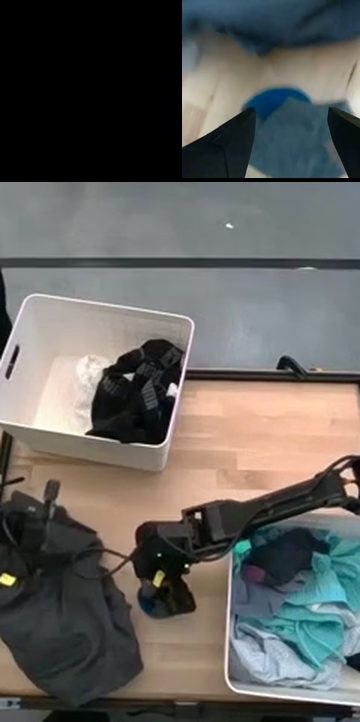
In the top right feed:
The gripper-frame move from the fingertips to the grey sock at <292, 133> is 0.1 in to the right, 1.3 in down and 0.9 in forward.
